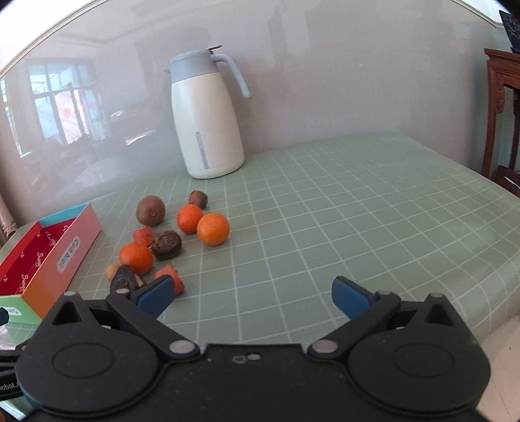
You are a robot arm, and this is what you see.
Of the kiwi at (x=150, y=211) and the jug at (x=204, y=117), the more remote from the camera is the jug.
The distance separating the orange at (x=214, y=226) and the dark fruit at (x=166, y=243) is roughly 0.063 m.
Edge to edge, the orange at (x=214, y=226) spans 0.039 m.
